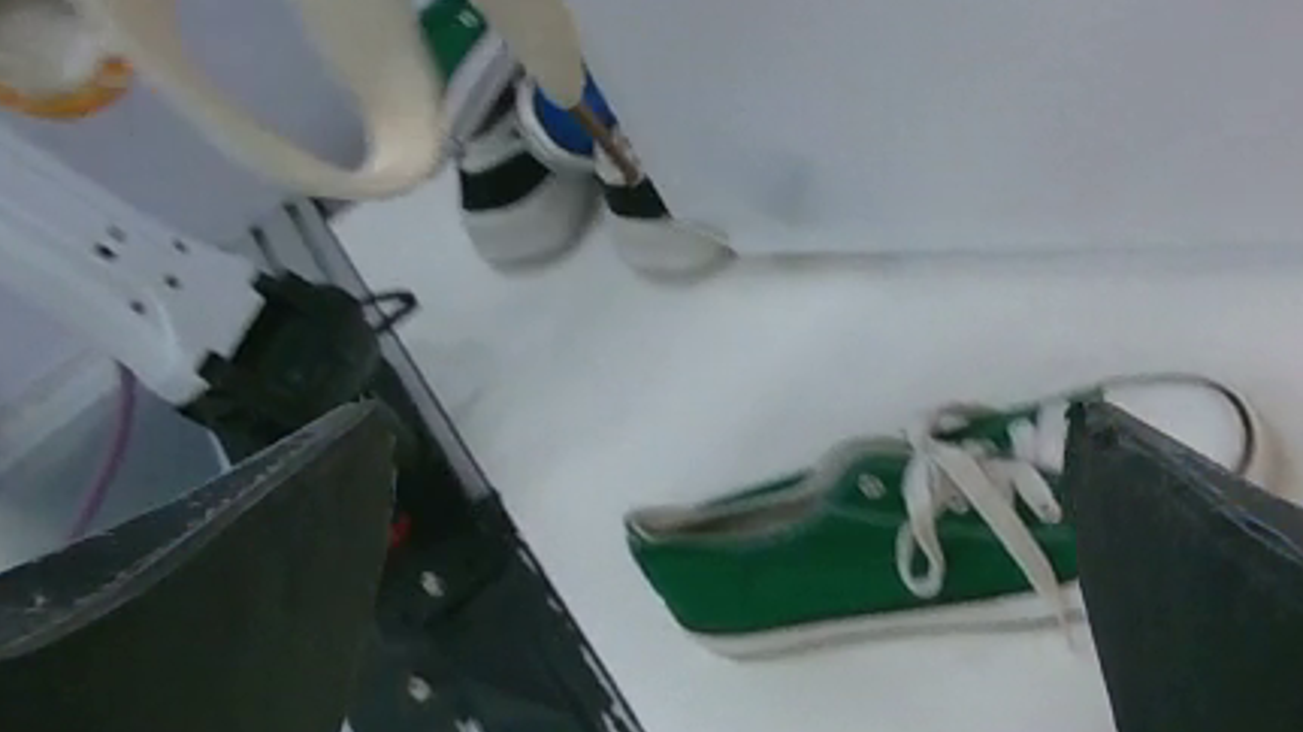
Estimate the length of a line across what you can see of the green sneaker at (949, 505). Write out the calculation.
Actual size ≈ 8.8 cm
Endpoints: (934, 417), (972, 628)
Apparent size = sqrt((972 - 934)^2 + (628 - 417)^2) = 214 px
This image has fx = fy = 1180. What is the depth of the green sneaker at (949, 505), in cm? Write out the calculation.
Distance from the camera = focal length * actual size / apparent size = 1180 * 8.8 / 214 = 48.5 cm
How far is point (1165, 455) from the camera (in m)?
0.120
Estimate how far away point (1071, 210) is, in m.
0.537
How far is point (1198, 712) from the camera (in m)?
0.106
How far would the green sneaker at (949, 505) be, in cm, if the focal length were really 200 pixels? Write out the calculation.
Distance from the camera = focal length * actual size / apparent size = 200 * 8.8 / 214 = 8.2 cm
